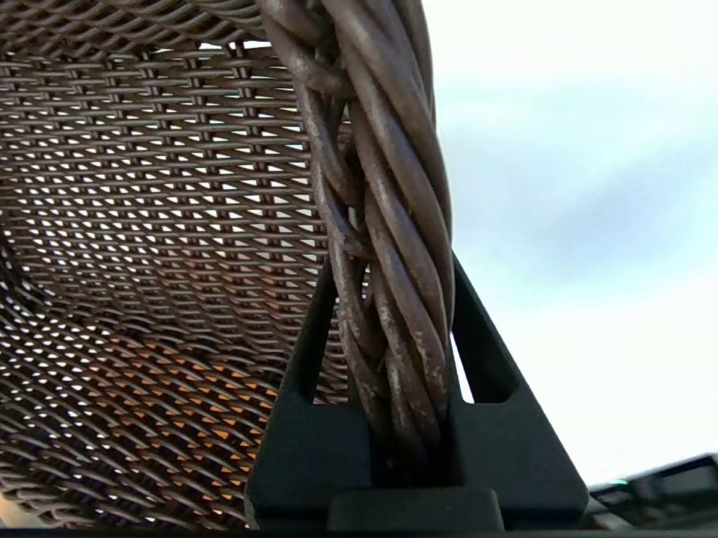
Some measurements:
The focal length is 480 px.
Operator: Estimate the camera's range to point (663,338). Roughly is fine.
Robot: 34 cm.
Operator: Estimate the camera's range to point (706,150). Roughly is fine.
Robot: 30 cm.
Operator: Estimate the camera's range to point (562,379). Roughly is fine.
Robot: 38 cm.
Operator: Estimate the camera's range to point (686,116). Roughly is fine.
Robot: 30 cm.
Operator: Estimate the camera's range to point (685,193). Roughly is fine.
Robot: 31 cm.
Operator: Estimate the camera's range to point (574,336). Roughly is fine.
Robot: 37 cm.
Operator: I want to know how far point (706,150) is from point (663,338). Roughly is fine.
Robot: 13 cm.
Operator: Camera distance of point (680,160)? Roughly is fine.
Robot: 31 cm.
